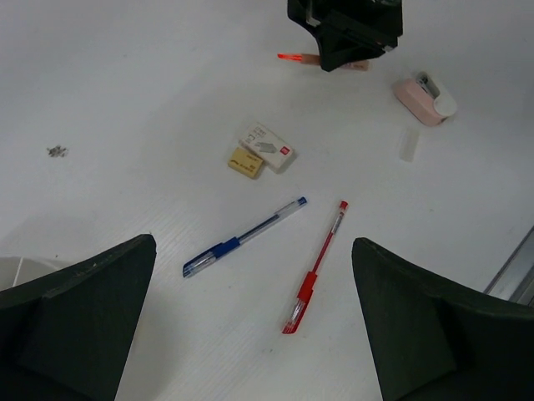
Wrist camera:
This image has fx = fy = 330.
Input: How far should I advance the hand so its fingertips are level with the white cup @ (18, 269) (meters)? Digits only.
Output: 0.034
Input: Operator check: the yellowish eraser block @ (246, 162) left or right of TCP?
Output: left
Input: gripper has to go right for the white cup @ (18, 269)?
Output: no
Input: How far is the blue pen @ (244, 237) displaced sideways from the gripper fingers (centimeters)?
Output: 1.4 left
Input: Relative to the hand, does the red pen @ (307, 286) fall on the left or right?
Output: right
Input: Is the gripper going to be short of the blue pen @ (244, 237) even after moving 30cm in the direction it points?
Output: no
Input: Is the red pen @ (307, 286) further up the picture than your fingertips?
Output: no
